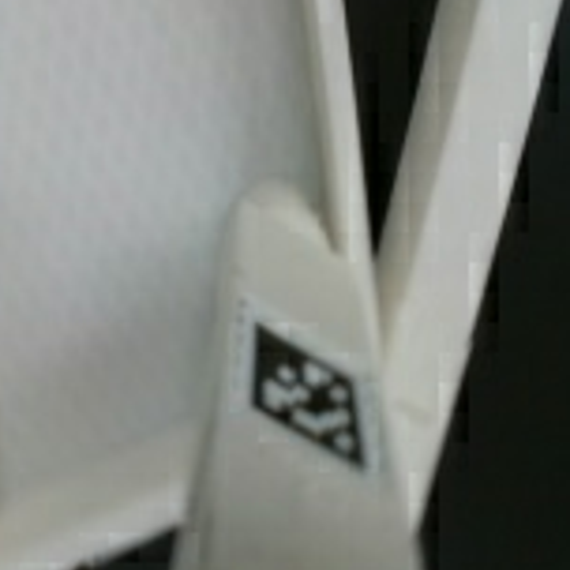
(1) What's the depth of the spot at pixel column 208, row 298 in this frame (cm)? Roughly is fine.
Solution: 18
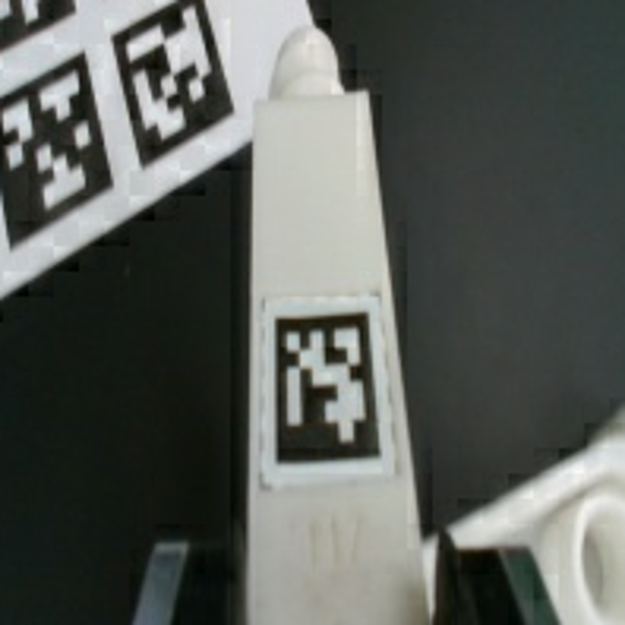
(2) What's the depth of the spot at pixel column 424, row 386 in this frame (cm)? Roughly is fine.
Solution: 23
